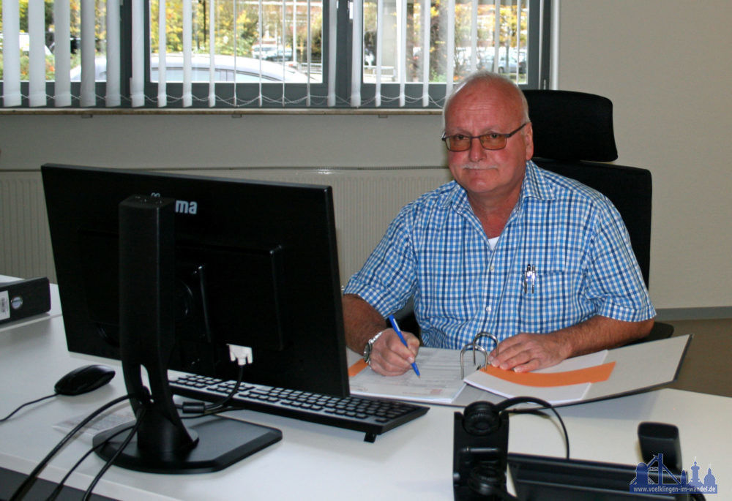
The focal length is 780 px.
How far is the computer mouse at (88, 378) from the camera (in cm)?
140.7
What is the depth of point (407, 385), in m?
1.407
